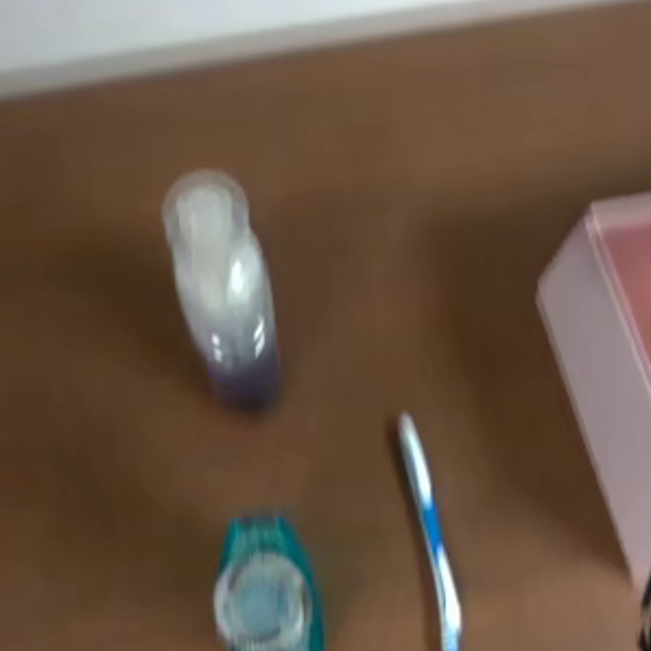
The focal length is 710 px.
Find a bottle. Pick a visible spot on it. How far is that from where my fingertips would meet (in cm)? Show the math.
Where the fingertips would meet: at (308, 604), depth ~ 9.5 cm
Bottle: at (217, 256), depth ~ 29.6 cm
Forward = object depth - fingertip depth = 29.6 - 9.5 = 20.1 cm
Right of the fingertips ~ -4.0 cm
Down from the fingertips ~ -7.4 cm
Total distance = sqrt(forward**2 + right**2 + down**2) = sqrt(20.1**2 + (-4.0)**2 + (-7.4)**2) = 21.8 cm
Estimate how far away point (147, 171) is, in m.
0.497
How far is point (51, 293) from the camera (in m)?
0.462
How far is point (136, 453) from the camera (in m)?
0.424
